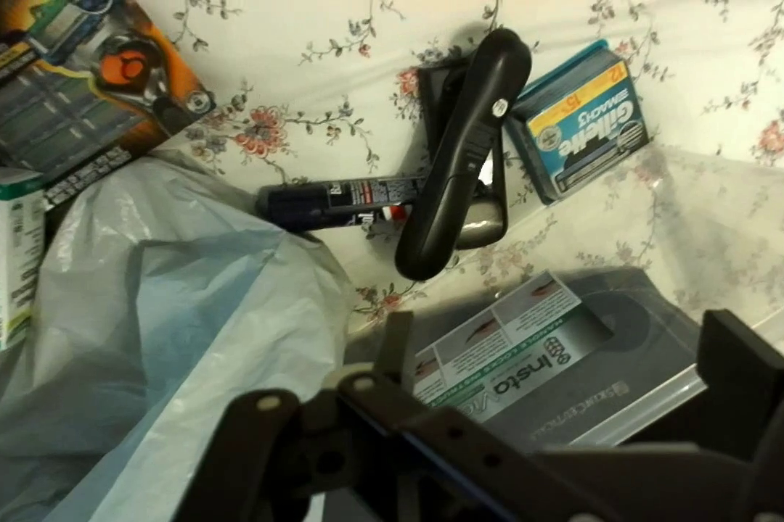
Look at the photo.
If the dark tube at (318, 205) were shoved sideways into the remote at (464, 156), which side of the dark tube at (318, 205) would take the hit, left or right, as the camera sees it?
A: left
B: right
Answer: B
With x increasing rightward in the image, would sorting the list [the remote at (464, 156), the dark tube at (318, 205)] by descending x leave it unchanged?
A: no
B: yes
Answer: B
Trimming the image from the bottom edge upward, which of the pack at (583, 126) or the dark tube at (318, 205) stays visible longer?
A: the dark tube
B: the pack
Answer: B
